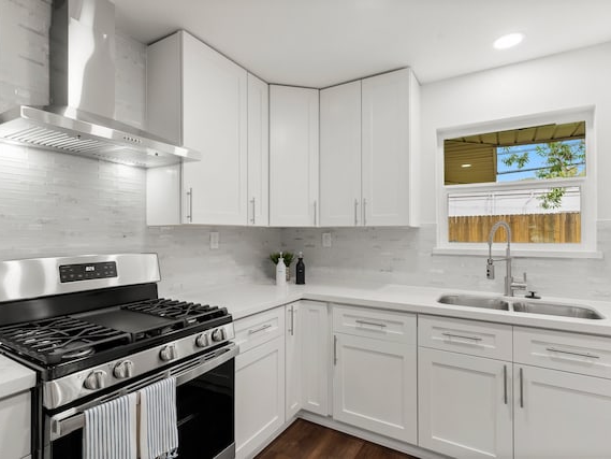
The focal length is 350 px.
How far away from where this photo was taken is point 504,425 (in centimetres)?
177

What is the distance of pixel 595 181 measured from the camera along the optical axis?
2133 mm

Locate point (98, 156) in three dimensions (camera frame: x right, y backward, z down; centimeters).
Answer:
(-105, -177, -37)

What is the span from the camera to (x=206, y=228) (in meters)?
2.43

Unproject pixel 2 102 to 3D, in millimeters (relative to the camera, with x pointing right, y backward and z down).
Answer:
(-1272, -1467, -532)

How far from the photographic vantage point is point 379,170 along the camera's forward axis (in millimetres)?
2422

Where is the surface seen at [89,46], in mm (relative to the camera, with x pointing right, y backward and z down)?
(-995, -1612, -841)

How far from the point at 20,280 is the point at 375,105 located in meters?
2.21

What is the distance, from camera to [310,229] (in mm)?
3055

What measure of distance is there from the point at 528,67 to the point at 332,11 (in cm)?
140

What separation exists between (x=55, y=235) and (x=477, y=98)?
265cm

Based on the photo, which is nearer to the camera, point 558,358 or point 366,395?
point 558,358

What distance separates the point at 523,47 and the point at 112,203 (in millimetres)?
2523

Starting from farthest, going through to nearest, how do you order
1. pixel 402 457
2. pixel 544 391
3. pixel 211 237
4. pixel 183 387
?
pixel 211 237, pixel 402 457, pixel 544 391, pixel 183 387

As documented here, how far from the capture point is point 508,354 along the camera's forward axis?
1.76 m

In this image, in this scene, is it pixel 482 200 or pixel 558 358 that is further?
pixel 482 200

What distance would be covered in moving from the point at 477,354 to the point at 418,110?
168 cm

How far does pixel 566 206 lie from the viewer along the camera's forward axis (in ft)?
7.36

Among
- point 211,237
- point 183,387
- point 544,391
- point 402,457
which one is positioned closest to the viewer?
point 183,387

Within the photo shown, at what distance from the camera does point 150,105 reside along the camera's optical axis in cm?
201

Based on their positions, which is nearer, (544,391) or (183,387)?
(183,387)

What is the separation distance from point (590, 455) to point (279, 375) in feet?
5.11

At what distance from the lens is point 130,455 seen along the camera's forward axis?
1.16 m
